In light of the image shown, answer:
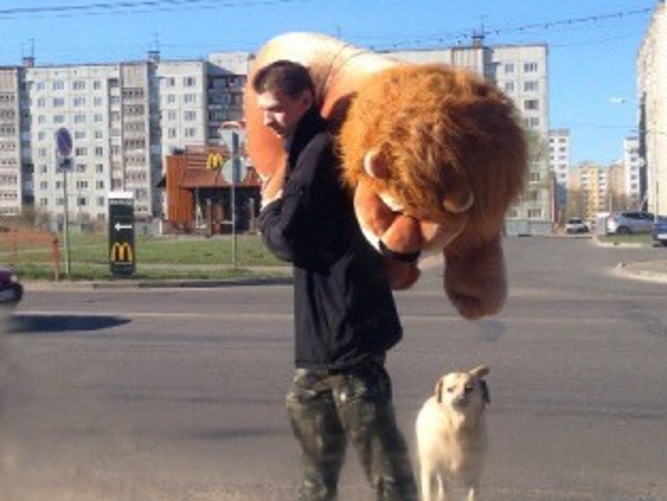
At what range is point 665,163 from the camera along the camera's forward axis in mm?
71977

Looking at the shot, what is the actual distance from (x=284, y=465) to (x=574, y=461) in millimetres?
1721

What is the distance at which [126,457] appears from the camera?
437 cm

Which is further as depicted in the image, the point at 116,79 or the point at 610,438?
the point at 116,79

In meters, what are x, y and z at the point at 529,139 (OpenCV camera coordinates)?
(0.64, -0.36, 4.18)

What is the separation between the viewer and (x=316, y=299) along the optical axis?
4868 millimetres

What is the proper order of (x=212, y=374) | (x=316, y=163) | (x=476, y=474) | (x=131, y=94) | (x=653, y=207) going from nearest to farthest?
1. (x=316, y=163)
2. (x=476, y=474)
3. (x=212, y=374)
4. (x=131, y=94)
5. (x=653, y=207)

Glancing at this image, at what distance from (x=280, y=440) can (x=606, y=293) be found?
47.3ft

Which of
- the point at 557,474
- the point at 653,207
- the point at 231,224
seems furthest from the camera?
the point at 653,207

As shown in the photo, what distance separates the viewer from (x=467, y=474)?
5755 mm

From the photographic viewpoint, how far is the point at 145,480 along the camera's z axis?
17.0 ft

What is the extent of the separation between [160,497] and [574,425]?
362cm

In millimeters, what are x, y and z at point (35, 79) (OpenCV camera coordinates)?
(-4808, -2755, 19854)

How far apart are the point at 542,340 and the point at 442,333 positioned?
3.77 ft

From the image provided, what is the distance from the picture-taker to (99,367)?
444 inches

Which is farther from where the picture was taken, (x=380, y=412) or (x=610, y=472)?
(x=610, y=472)

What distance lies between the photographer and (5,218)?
47.6ft

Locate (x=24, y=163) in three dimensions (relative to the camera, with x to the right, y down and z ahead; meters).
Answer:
(-5.74, -1.63, 22.87)

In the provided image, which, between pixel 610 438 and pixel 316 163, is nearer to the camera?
pixel 316 163

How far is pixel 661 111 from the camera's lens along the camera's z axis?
6619 cm

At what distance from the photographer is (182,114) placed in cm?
1823

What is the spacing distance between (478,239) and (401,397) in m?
5.81

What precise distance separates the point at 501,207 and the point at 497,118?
0.29 meters
